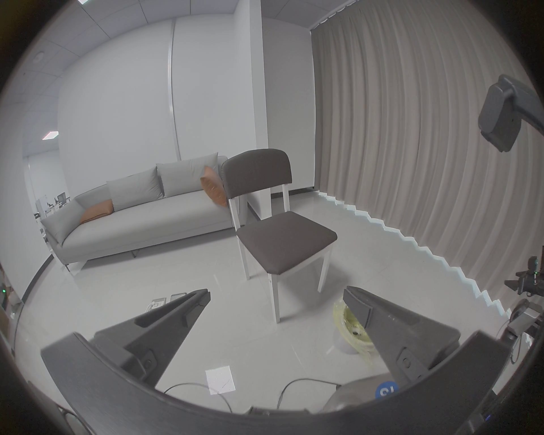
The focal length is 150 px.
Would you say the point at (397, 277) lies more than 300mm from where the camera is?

Yes

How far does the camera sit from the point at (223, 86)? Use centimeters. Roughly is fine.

It's roughly 136cm from the lens.

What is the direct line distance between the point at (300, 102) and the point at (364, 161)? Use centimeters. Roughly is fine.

Roughly 128cm in a straight line.

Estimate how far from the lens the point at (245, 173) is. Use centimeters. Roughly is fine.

The point at (245, 173) sits about 68cm away.

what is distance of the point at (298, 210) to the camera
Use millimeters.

1904mm, roughly.

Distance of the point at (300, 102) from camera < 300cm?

Yes

